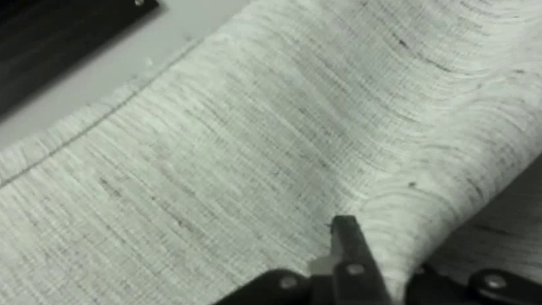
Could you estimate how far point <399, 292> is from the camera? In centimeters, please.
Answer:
11.9 cm
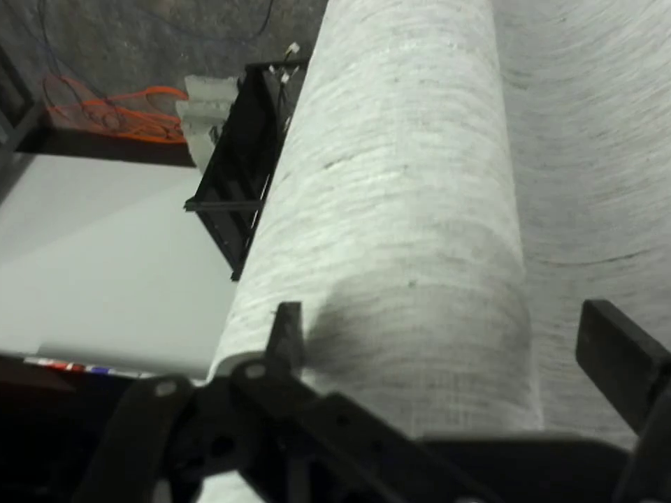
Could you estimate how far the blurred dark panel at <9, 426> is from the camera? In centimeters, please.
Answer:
139.4 cm
